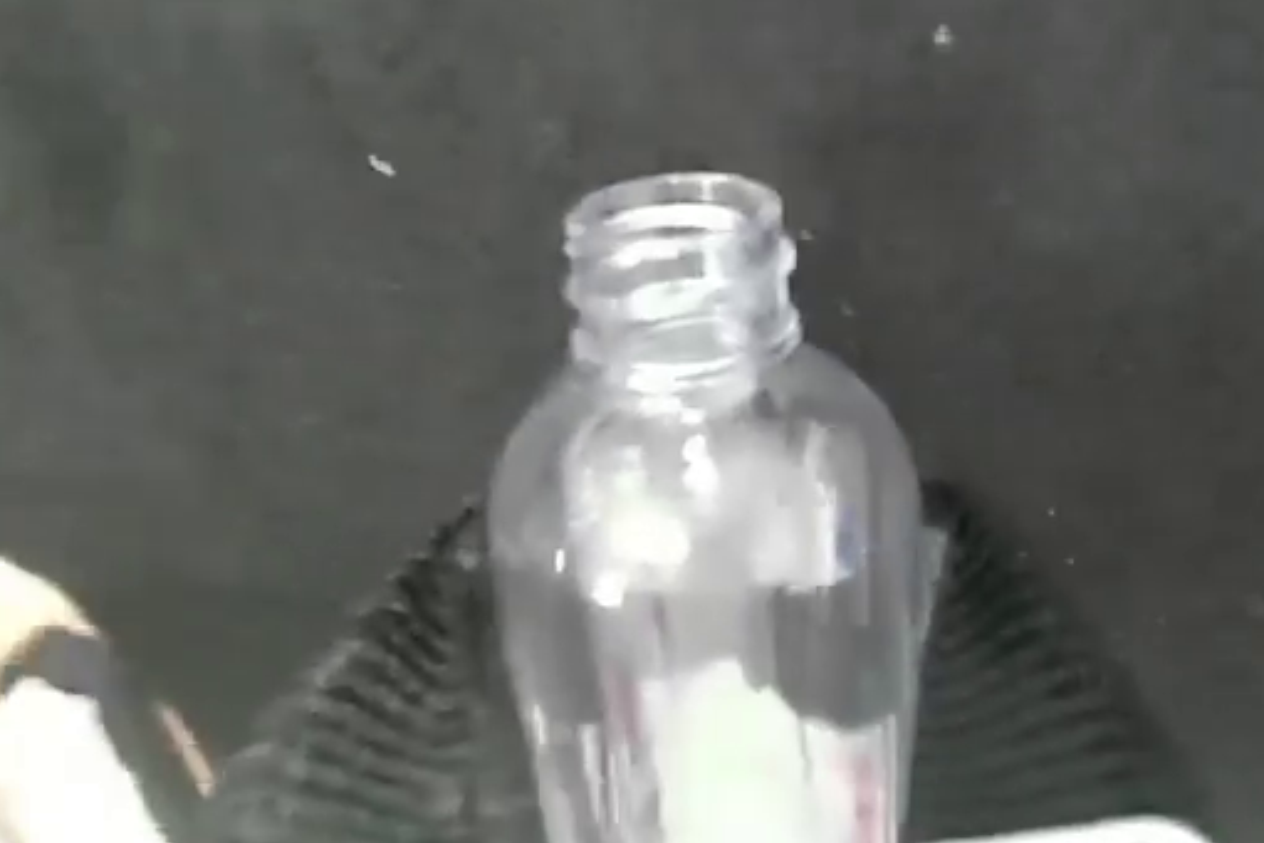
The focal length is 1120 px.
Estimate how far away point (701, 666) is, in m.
0.106
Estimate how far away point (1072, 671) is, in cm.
9.8
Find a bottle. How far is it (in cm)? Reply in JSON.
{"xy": [713, 599], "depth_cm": 10.5}
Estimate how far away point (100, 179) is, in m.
0.127
